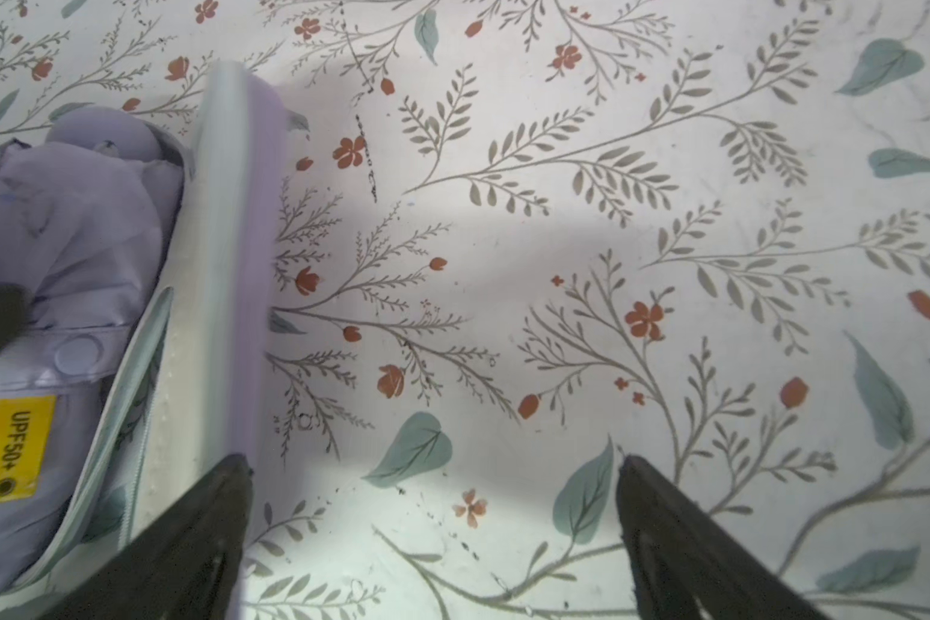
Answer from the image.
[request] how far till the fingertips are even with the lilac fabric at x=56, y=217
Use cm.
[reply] About 7.7 centimetres, forward only.
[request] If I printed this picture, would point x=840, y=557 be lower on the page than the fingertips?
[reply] Yes.
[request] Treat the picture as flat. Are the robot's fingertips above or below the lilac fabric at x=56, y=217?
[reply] In the picture, the robot's fingertips are below the lilac fabric at x=56, y=217.
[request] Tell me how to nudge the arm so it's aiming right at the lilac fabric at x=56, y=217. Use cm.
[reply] 14.4 centimetres left and 3.1 centimetres up to line up with the lilac fabric at x=56, y=217.
